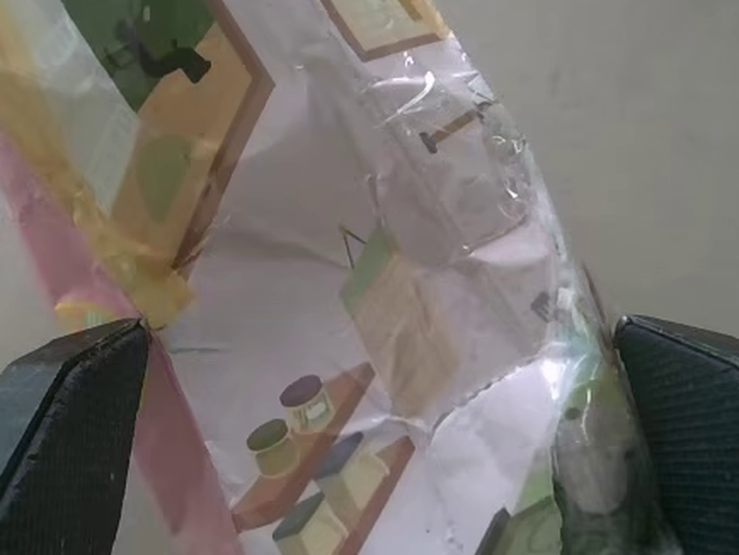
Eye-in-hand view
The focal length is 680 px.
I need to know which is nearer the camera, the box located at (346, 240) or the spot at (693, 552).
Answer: The spot at (693, 552).
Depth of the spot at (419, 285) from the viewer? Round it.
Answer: ~10 centimeters.
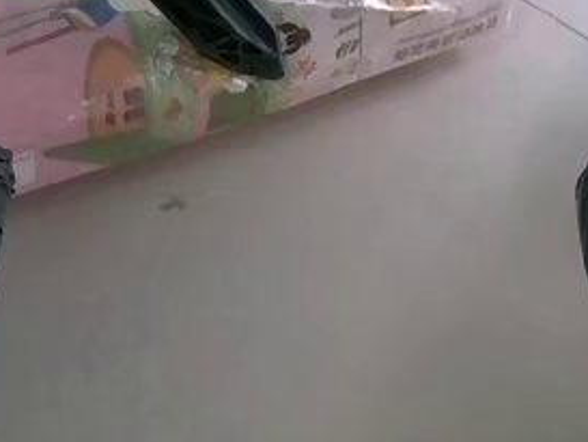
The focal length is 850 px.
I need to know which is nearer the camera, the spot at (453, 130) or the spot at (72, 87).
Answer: The spot at (72, 87).
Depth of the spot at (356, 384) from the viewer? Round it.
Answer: ~27 centimeters.
